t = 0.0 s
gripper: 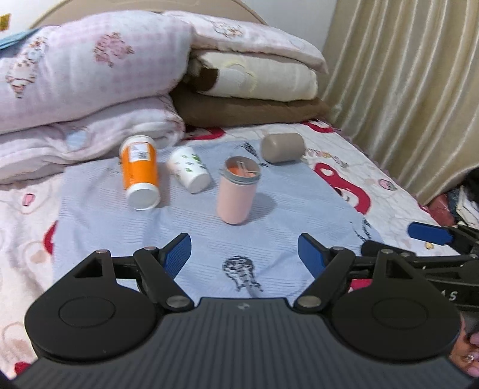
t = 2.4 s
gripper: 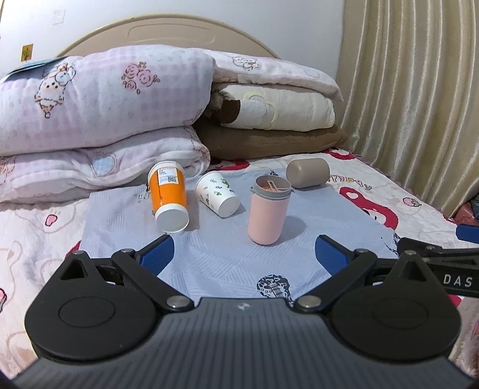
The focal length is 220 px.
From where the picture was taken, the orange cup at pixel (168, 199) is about 37 centimeters away.
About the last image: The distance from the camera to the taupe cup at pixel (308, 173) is 56 centimeters.
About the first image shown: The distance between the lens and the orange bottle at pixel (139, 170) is 37 centimeters.
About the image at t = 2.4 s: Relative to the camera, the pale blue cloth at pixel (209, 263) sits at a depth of 34 centimeters.
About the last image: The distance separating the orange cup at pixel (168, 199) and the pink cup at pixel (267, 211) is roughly 17 centimeters.
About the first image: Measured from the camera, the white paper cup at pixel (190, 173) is 42 centimeters away.
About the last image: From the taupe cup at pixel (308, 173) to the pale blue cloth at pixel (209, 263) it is 35 centimeters.
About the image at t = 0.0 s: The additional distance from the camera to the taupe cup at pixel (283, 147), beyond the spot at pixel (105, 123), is 13 centimeters.
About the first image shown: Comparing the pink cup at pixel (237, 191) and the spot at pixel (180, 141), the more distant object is the spot at pixel (180, 141).
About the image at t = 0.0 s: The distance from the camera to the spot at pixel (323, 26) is 112 centimeters.
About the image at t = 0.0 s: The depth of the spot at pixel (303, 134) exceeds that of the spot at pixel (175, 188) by 38 centimeters.
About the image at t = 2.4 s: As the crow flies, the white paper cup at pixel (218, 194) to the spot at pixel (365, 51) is 133 centimeters.
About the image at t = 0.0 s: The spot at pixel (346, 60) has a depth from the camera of 110 centimeters.
